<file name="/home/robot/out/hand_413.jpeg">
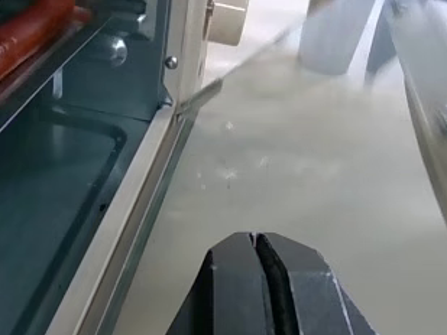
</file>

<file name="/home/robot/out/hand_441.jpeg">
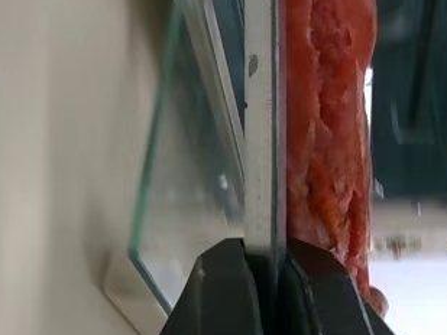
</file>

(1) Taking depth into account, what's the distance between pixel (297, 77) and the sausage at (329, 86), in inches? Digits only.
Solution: 0.3
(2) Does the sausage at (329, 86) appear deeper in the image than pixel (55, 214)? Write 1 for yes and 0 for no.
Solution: 0
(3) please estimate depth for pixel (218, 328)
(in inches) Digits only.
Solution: 2.6
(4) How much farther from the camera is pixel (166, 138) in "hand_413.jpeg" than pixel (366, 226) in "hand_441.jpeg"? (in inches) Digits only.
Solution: 9.0
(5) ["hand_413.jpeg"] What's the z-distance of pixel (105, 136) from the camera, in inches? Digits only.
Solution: 13.6
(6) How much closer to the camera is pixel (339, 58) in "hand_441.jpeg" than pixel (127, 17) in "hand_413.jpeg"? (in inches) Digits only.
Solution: 8.4
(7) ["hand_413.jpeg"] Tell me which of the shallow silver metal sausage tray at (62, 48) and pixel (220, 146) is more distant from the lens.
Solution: pixel (220, 146)
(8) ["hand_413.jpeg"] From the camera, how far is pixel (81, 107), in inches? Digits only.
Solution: 13.7
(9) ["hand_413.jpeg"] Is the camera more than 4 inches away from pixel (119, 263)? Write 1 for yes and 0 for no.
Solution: 1
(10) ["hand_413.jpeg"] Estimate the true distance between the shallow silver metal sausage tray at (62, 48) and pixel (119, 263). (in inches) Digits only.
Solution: 4.1
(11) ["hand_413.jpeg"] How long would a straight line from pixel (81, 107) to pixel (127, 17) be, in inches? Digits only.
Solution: 2.6
